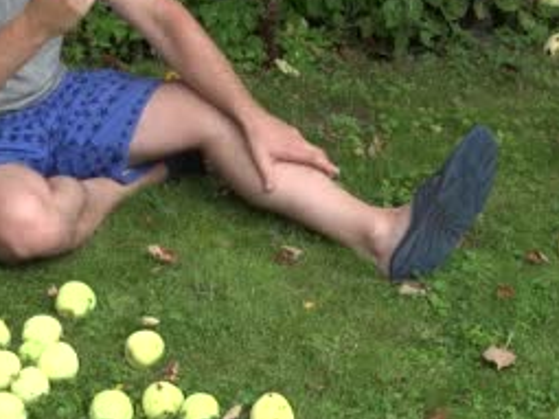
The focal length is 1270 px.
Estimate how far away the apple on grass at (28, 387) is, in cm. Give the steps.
Edges: (18, 373), (46, 395)
Actual size ≈ 10.4 cm
Apparent size = √((46 − 18)² + (395 − 373)²) = 36 px
Depth = focal length × actual size ÷ apparent size = 1270 × 10.4 ÷ 36 = 366.9 cm
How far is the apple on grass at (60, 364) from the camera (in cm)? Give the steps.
Edges: (36, 361), (79, 361)
Actual size ≈ 12.6 cm
Apparent size = 79 − 36 = 43 px
Depth = focal length × actual size ÷ apparent size = 1270 × 12.6 ÷ 43 = 372.1 cm
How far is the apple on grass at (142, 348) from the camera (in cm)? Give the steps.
Edges: (124, 347), (165, 347)
Actual size ≈ 12.4 cm
Apparent size = 165 − 124 = 41 px
Depth = focal length × actual size ÷ apparent size = 1270 × 12.4 ÷ 41 = 384.1 cm
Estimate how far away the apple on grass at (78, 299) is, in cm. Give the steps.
Edges: (54, 299), (97, 299)
Actual size ≈ 13.7 cm
Apparent size = 97 − 54 = 43 px
Depth = focal length × actual size ÷ apparent size = 1270 × 13.7 ÷ 43 = 404.6 cm
